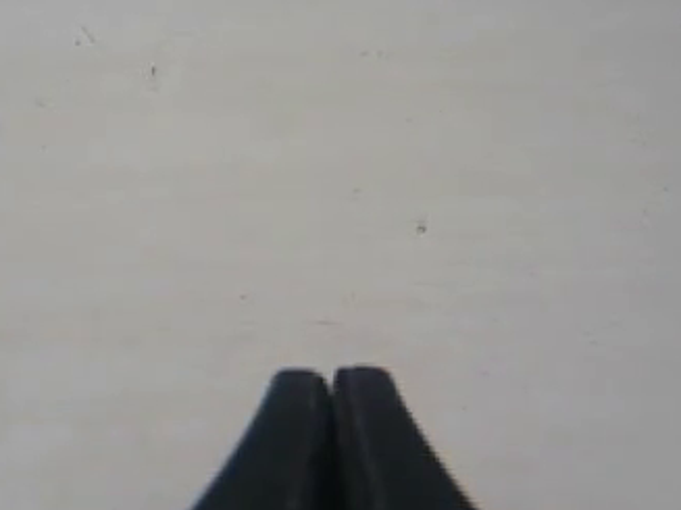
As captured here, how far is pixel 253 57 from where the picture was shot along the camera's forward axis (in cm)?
54.0

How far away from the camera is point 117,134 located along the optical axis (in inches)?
19.17

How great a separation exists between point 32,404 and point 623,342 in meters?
0.209

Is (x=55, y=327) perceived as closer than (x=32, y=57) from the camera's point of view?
Yes

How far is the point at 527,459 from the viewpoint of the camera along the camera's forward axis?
1.100 feet

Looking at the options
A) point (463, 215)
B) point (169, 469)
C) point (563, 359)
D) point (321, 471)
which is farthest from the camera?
point (463, 215)

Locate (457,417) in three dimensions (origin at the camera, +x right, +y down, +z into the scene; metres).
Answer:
(0.039, 0.054, 0.349)

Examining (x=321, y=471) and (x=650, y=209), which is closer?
(x=321, y=471)

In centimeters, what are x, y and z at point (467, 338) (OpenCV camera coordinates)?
(4.6, 3.0, 37.7)

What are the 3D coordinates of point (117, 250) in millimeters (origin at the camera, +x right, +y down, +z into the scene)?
(-91, -2, 419)

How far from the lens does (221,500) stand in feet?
0.290

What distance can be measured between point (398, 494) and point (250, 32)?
1.634ft

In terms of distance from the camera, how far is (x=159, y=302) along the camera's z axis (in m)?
0.395

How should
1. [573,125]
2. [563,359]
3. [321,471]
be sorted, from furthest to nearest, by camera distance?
1. [573,125]
2. [563,359]
3. [321,471]

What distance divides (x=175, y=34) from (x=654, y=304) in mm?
307

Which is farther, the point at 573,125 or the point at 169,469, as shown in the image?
the point at 573,125

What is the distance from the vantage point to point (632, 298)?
39.1 cm

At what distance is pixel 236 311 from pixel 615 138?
20.1 cm

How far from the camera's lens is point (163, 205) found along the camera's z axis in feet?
1.453

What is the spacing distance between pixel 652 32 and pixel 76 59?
312 mm

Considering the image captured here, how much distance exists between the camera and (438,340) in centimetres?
37.6

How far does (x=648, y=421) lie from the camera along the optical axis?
0.346 metres

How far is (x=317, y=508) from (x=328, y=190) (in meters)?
0.360
